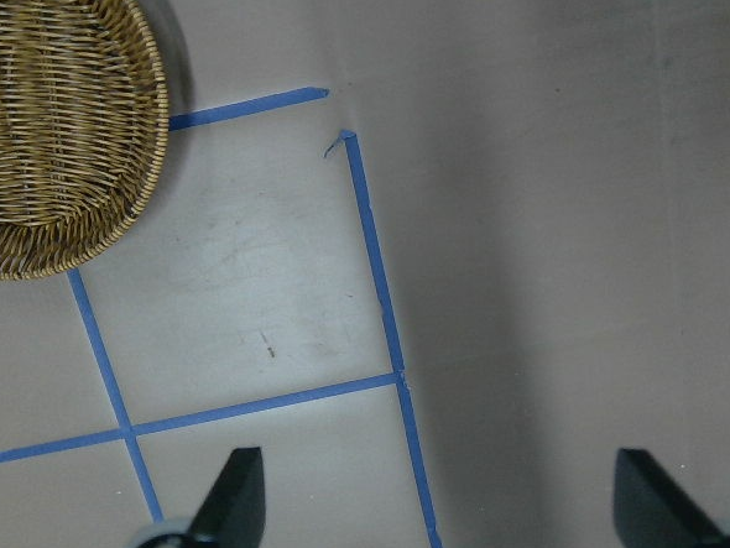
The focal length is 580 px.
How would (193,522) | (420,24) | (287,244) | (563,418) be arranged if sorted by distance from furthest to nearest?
(563,418) → (287,244) → (420,24) → (193,522)

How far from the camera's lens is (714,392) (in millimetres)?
489

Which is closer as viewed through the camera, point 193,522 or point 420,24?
point 193,522

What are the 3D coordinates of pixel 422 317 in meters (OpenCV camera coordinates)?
(0.047, 0.036, 0.473)

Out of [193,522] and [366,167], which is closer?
[193,522]

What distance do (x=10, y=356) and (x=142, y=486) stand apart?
0.513 feet

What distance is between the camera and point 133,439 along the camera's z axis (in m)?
0.504

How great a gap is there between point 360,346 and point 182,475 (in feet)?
0.650

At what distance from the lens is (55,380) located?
19.25 inches

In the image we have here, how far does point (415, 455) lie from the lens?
0.506 m

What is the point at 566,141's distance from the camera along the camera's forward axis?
436 mm

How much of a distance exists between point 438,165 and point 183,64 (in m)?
0.200

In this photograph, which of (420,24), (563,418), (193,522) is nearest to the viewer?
(193,522)

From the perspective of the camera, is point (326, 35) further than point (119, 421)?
No

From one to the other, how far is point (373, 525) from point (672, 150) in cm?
40.8

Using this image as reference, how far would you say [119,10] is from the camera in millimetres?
393

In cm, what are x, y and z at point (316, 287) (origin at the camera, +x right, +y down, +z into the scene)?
(-3.9, 1.1, 46.7)

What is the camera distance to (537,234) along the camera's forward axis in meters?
0.454

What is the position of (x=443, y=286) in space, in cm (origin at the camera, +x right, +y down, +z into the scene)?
(6.4, 1.0, 46.6)

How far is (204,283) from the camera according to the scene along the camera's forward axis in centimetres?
46.7

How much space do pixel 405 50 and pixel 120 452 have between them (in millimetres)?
408

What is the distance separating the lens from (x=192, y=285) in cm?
46.7

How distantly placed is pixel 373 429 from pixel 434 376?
0.237ft
